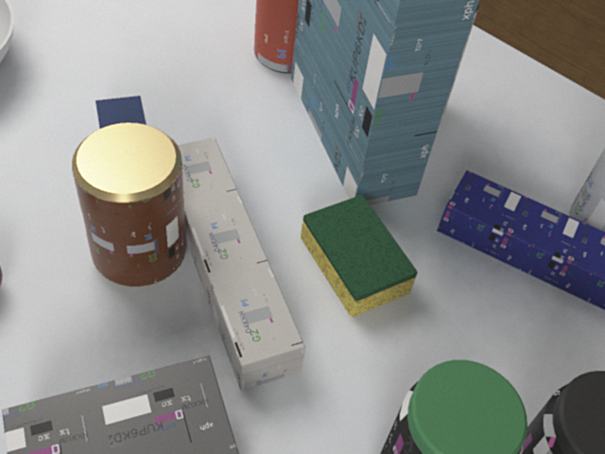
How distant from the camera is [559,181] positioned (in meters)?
0.700

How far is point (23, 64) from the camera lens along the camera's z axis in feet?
2.397

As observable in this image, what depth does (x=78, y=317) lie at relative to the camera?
22.35 inches

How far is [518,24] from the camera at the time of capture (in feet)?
7.794

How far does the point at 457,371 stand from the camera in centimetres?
42.4

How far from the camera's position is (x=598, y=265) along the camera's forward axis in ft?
1.960

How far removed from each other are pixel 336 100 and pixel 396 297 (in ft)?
0.576

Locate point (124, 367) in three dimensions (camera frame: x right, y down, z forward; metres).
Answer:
(-0.128, 0.101, 0.546)

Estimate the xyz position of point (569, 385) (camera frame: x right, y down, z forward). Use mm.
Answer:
(157, 93, 439)

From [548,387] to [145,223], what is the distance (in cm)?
32.2

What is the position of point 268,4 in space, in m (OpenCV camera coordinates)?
(-0.031, -0.206, 0.698)

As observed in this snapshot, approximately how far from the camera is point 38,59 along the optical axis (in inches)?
29.03

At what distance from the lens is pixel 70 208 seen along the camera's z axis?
2.065 ft

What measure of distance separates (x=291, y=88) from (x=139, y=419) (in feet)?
1.282

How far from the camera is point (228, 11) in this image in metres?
0.811

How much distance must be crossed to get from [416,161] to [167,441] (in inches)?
12.21

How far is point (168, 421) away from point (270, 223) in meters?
0.221
